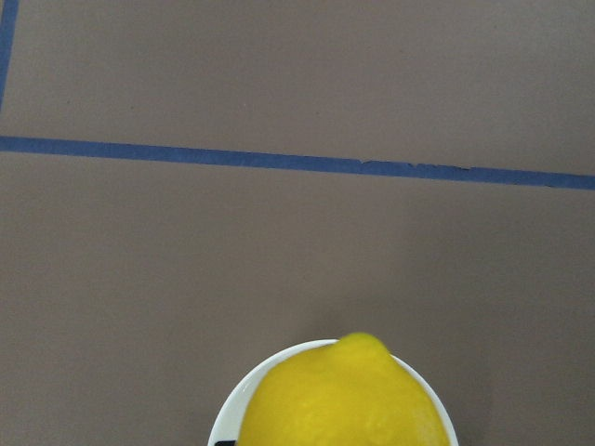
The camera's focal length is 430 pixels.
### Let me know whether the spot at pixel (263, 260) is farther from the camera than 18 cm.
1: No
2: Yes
2

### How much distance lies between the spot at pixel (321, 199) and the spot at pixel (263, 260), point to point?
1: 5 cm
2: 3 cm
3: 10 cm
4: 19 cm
1

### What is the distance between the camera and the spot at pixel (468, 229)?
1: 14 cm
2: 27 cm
2

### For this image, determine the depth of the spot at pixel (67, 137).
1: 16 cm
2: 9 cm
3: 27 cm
3

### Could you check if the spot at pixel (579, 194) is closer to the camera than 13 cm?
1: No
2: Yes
1

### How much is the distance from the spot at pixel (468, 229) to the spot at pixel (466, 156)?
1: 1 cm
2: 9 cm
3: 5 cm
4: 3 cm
3

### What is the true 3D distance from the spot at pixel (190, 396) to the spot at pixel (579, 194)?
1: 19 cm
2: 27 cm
2

